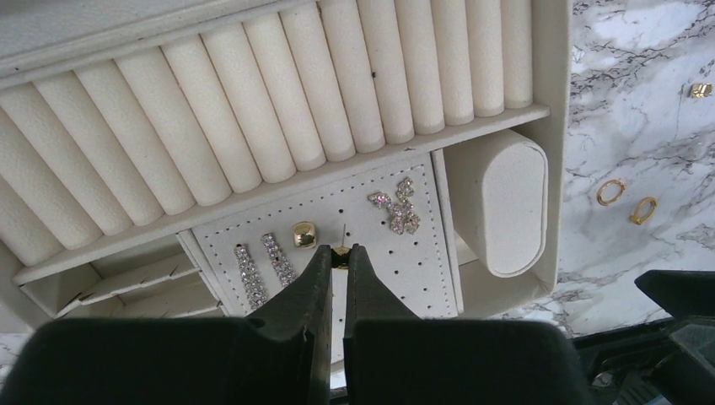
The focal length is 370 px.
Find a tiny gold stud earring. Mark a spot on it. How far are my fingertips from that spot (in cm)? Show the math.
Where the fingertips would meet: pixel (343, 253), depth: about 14.9 cm
Tiny gold stud earring: pixel (639, 219), depth: about 30.7 cm
Forward = object depth - fingertip depth = 30.7 - 14.9 = 15.8 cm
Right of the fingertips: about 24.4 cm
Down from the fingertips: about -0.8 cm
Total distance = sqrt(forward^2 + right^2 + down^2) = sqrt(15.8^2 + 24.4^2 + (-0.8)^2) = 29.1 cm
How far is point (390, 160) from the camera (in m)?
0.146
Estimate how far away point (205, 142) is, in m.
0.136
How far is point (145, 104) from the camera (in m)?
0.124
